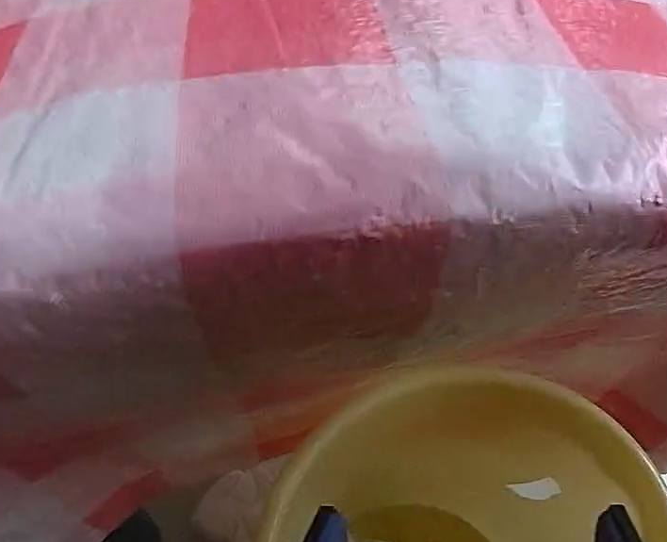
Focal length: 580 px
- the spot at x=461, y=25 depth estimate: 11 cm.
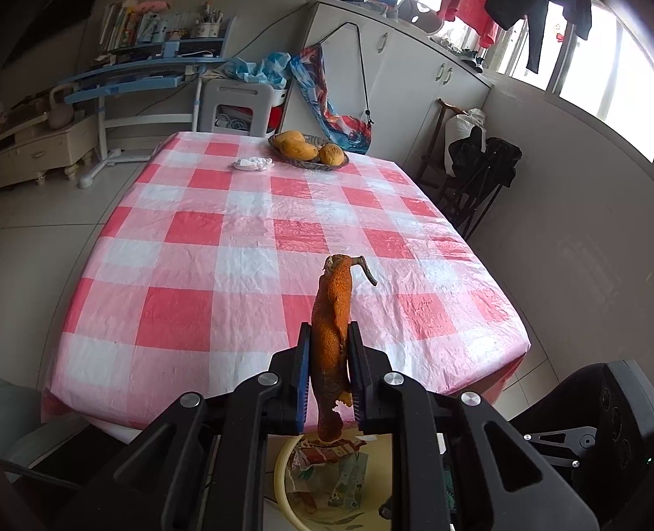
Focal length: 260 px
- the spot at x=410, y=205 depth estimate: 41 cm.
